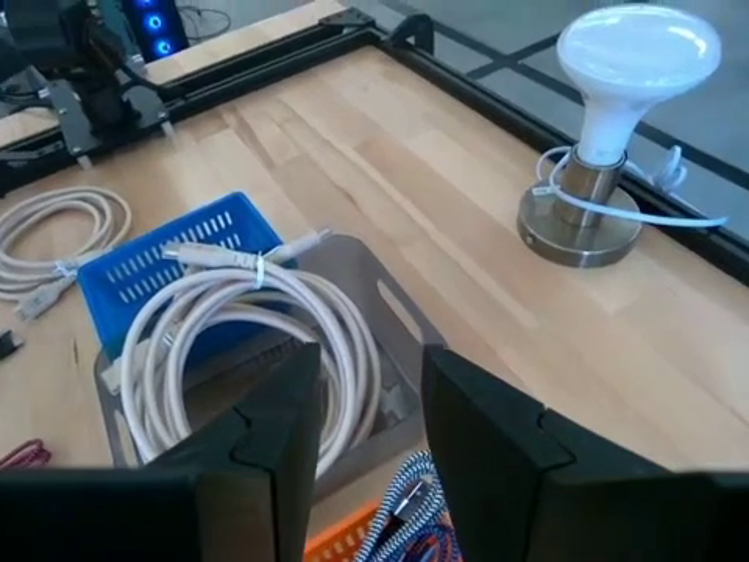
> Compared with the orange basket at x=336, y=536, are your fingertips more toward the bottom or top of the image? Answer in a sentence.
The fingertips are nearer the top of the image than the orange basket at x=336, y=536.
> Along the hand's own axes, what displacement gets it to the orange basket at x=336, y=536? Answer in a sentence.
In the end effector's own frame, reaching the orange basket at x=336, y=536 takes a move of 0.7 centimeters to the left, 16.0 centimeters down and 10.2 centimeters forward.
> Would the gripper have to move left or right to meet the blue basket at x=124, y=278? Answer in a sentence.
The side of the gripper that the blue basket at x=124, y=278 is on is the left.
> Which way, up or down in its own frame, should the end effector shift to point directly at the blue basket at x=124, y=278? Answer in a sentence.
In the gripper frame, pointing straight at the blue basket at x=124, y=278 requires the gripper to move down.
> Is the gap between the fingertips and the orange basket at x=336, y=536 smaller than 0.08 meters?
no
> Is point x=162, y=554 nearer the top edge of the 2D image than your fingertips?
No.
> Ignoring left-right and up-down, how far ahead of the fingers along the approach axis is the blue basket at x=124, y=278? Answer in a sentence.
In the gripper's forward direction, the gap from the tips to the blue basket at x=124, y=278 measures 31.1 centimeters.
